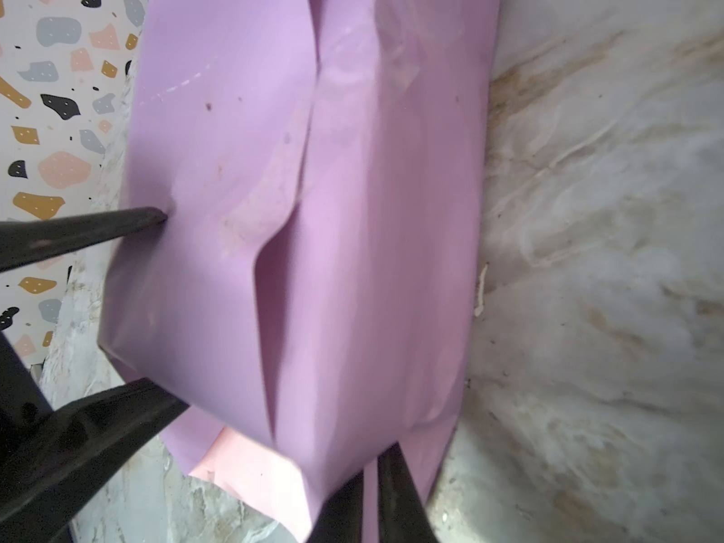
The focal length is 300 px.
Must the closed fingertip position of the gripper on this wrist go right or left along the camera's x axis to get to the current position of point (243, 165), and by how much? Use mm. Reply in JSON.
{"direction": "left", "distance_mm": 33}

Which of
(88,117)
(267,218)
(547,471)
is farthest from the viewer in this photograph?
(88,117)

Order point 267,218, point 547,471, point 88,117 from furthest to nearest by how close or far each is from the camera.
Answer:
point 88,117 > point 547,471 > point 267,218

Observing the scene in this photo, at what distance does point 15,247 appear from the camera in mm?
84

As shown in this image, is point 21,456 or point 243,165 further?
point 21,456

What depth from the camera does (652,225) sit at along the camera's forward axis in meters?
0.088

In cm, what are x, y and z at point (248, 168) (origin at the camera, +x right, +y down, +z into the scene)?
(-2.9, -2.5, 7.9)

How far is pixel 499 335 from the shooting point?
0.108 m

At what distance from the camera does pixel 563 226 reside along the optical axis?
4.01 inches

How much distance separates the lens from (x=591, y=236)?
97 millimetres

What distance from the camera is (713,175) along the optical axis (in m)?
0.082

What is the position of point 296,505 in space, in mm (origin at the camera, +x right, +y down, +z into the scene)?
(-31, 104, 147)

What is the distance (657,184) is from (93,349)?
501 mm

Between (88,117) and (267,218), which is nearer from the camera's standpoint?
(267,218)

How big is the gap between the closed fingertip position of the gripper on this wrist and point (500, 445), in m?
0.046

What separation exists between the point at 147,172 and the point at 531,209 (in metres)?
0.149

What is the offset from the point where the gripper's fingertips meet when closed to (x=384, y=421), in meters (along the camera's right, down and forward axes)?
(0.004, -0.014, -0.017)

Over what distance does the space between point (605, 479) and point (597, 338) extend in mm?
37

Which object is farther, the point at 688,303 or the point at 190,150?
the point at 190,150

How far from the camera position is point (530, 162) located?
11.2 centimetres

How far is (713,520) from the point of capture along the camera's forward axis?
0.238 ft

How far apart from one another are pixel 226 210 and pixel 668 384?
0.421 feet

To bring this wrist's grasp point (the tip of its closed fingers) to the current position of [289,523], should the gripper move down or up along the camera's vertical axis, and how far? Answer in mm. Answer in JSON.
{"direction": "down", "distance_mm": 63}

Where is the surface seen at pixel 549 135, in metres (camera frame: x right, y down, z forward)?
(0.069, -0.047, 0.109)

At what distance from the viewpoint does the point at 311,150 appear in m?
0.064

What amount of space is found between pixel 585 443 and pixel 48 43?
30.06 inches

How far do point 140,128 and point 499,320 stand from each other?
0.159m
